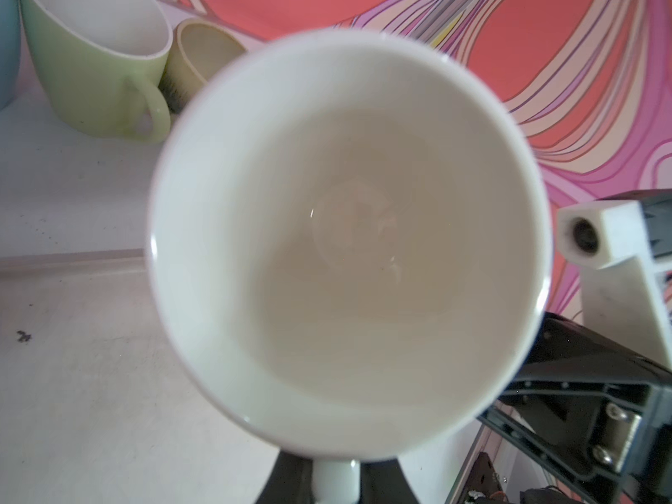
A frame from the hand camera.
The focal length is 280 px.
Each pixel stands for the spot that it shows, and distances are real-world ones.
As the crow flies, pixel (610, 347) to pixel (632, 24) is 22.2 inches.
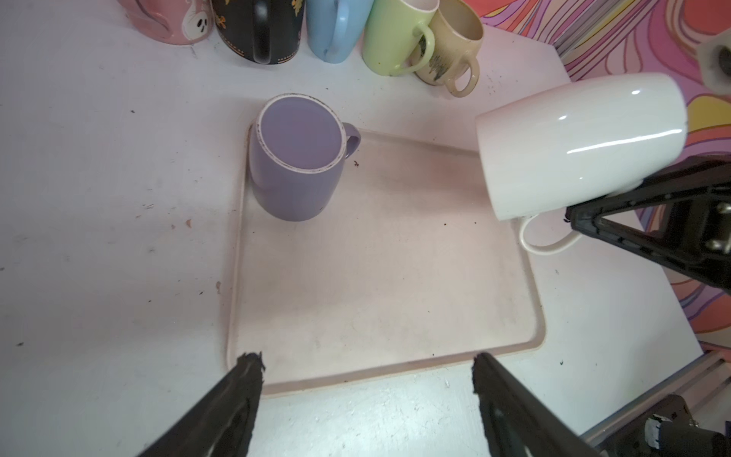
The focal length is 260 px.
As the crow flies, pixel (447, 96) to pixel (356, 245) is 12.2 inches.
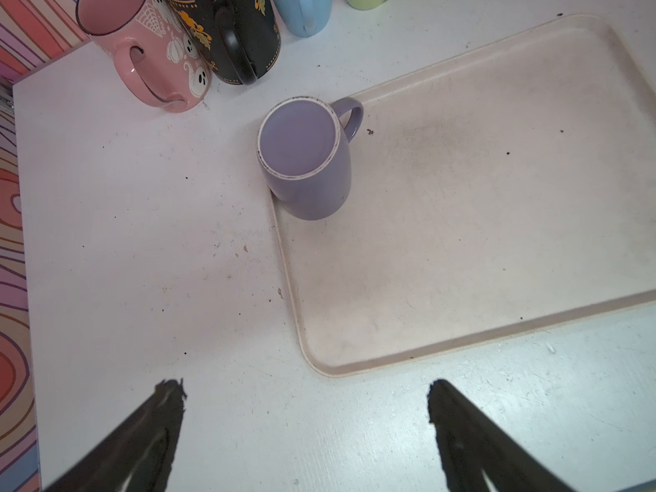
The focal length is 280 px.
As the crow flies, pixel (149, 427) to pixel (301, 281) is 8.8 inches.
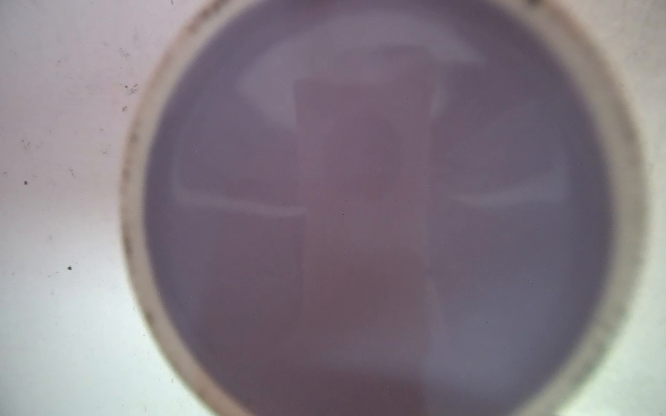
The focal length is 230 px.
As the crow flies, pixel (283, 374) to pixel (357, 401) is 1.8 inches.
